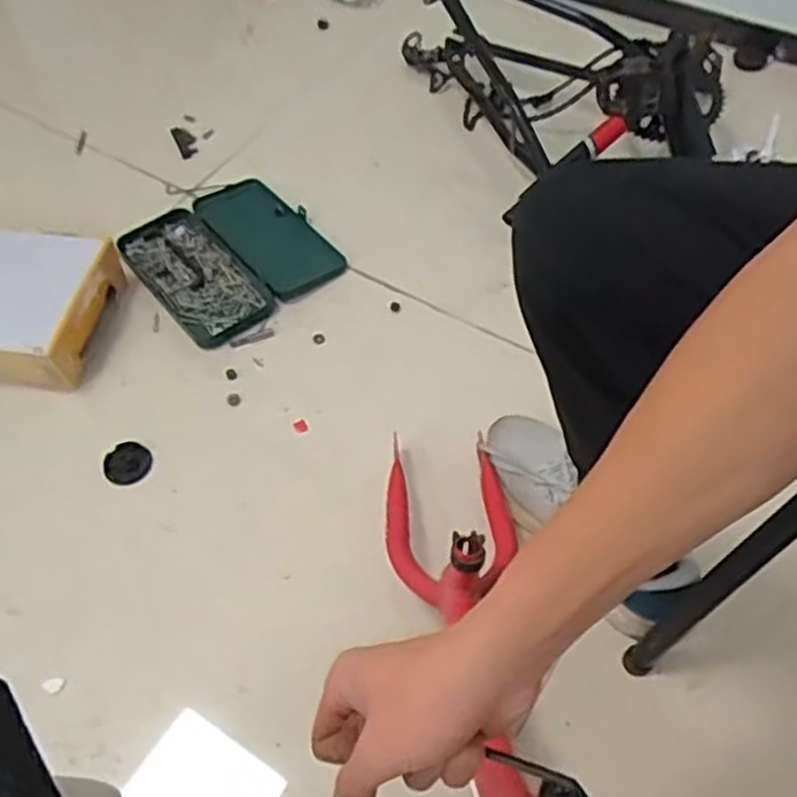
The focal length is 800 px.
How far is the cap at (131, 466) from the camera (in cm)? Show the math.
Endpoints: (102, 463), (153, 463)
Actual size ≈ 6.0 cm
Apparent size = 153 - 102 = 51 px
Depth = focal length · actual size / apparent size = 800 · 6.0 / 51 = 94.1 cm
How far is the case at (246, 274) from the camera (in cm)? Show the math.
Endpoints: (157, 300), (302, 214)
Actual size ≈ 24.1 cm
Apparent size = √((302 - 157)² + (300 - 214)²) = 169 px
Depth = focal length · actual size / apparent size = 800 · 24.1 / 169 = 114.1 cm
